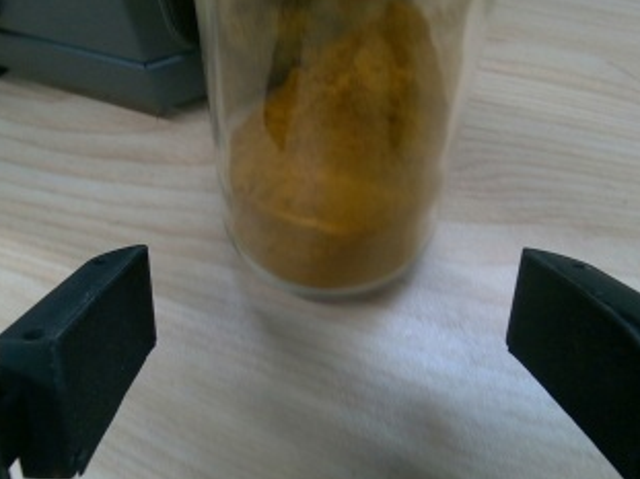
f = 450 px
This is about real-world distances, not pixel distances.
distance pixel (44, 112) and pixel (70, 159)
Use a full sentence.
A straight line from pixel (44, 112) to pixel (70, 159) would be 2.8 centimeters long.
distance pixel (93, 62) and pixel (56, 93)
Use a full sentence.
A straight line from pixel (93, 62) to pixel (56, 93) would be 3.5 centimeters long.
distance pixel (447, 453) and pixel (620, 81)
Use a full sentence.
A straight line from pixel (447, 453) to pixel (620, 81) would be 16.6 centimeters long.
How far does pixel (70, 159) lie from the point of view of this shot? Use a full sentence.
In this image, the depth of pixel (70, 159) is roughly 14.1 centimeters.
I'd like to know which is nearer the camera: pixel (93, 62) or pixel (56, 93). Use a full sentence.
Of pixel (56, 93) and pixel (93, 62), the one nearer the lens is pixel (93, 62).
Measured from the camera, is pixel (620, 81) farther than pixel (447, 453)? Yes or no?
Yes.
